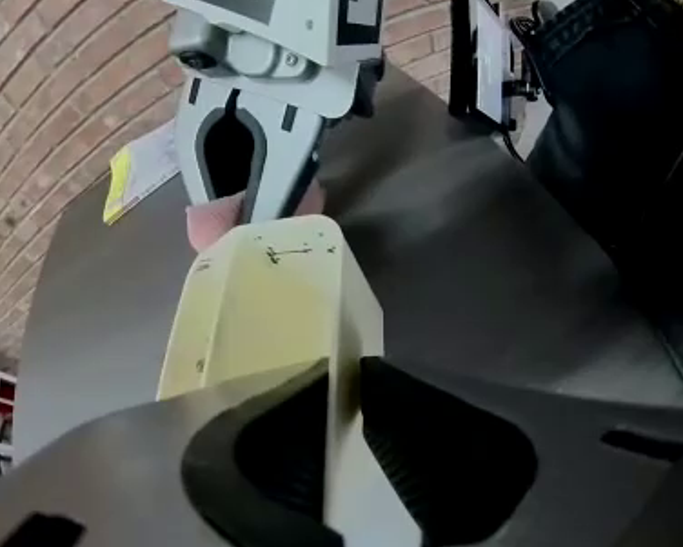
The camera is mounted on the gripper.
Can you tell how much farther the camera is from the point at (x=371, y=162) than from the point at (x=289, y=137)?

Approximately 133 mm.

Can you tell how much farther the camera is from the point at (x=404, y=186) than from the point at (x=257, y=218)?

Approximately 82 mm.

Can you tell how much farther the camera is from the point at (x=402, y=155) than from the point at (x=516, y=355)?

Approximately 89 mm.

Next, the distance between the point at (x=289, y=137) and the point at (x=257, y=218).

Approximately 52 mm.

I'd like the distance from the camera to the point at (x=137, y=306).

Approximately 282 mm.

